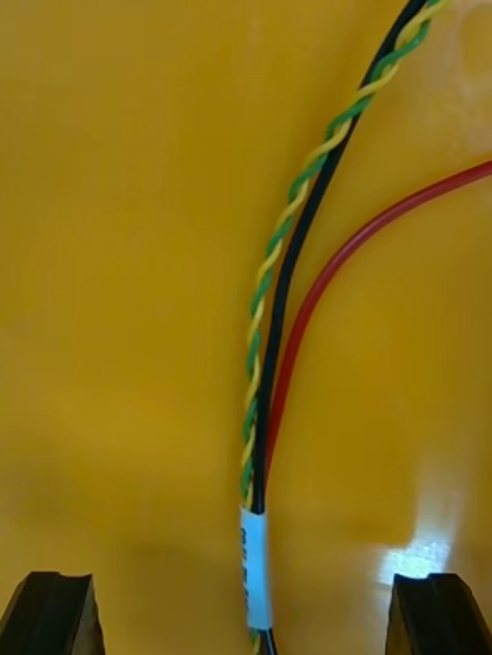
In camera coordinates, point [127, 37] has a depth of 3.5 in.
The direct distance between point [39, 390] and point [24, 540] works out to 1.2 in.
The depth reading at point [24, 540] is 4.7 in.
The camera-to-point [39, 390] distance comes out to 4.3 in.
